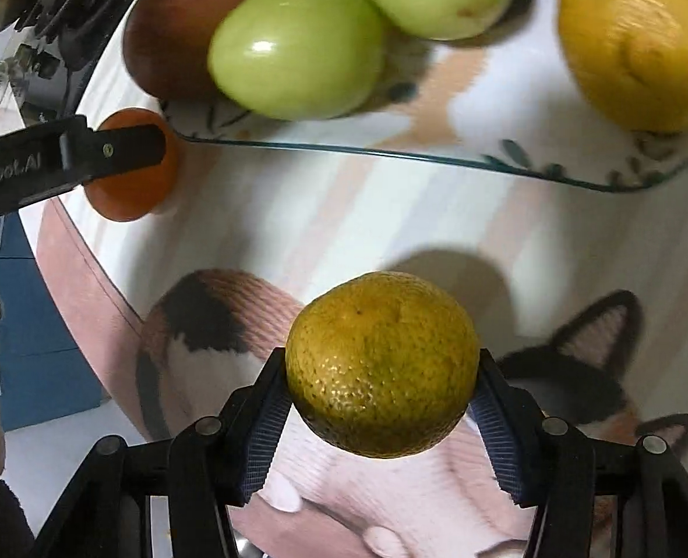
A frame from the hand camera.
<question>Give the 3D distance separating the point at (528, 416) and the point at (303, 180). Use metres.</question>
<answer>0.115 m.</answer>
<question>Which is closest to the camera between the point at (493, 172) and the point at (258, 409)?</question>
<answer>The point at (258, 409).</answer>
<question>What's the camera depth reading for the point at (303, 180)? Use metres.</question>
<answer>0.140 m.</answer>
